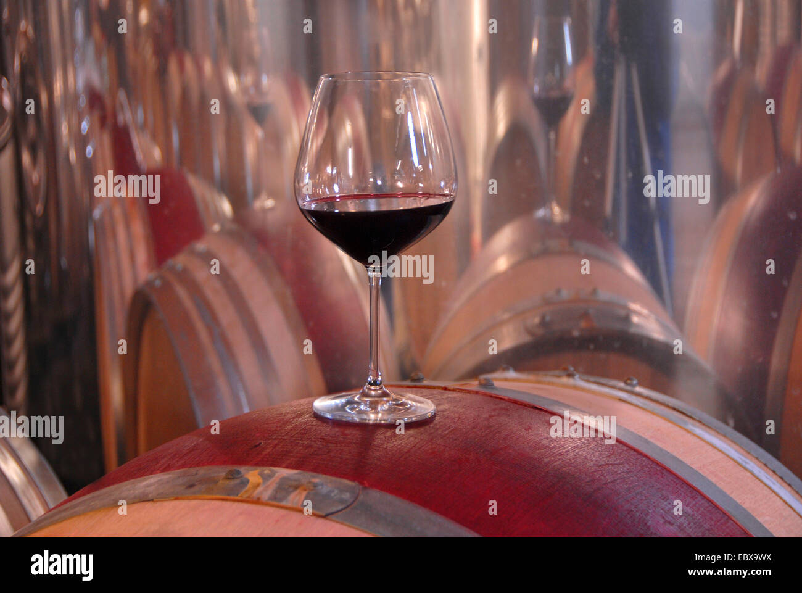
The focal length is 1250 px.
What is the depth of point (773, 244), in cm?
114.3
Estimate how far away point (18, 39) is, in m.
1.18
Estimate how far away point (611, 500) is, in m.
0.70
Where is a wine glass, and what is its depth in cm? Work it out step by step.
Pixel: (376, 197)
Edge pixels: (374, 421), (376, 72)
Size in the image = sqrt((376 - 374)**2 + (421 - 72)**2) = 349 px
Physical size ~ 21.8 cm
Depth = focal length * physical size / size in the image = 1250 * 21.8 / 349 = 78.1 cm
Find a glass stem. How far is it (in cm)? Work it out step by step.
Pixel: (374, 331)
Edge pixels: (374, 267), (374, 392)
Size in the image = 392 - 267 = 125 px
Physical size ~ 8.0 cm
Depth = focal length * physical size / size in the image = 1250 * 8.0 / 125 = 80.0 cm
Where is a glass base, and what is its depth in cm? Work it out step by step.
Pixel: (374, 408)
Edge pixels: (312, 406), (434, 408)
Size in the image = sqrt((434 - 312)**2 + (408 - 406)**2) = 122 px
Physical size ~ 7.7 cm
Depth = focal length * physical size / size in the image = 1250 * 7.7 / 122 = 78.9 cm
